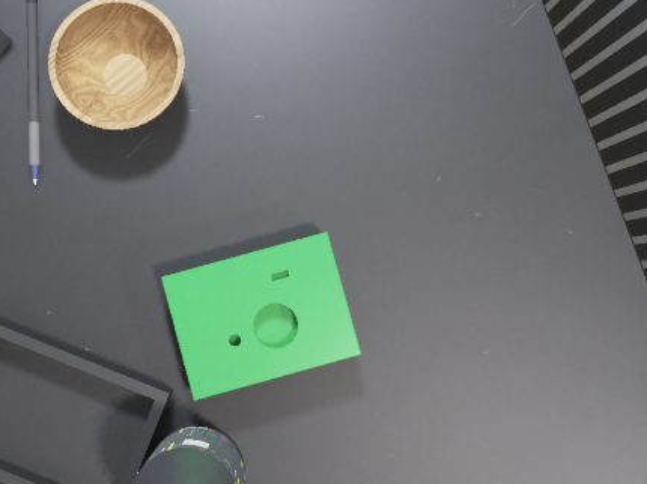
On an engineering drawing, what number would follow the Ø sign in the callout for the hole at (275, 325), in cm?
Approx. 3.0cm.
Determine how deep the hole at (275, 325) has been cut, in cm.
Approx. 1.3cm.
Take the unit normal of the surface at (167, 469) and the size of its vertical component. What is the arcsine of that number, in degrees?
Approx. 30°.
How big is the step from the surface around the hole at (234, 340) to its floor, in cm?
Approx. 1.2cm.
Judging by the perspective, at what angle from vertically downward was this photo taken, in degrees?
Approx. 4°.
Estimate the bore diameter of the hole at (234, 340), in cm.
Approx. 0.8cm.
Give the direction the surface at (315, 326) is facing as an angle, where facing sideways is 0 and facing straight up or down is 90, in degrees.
Approx. 90°.
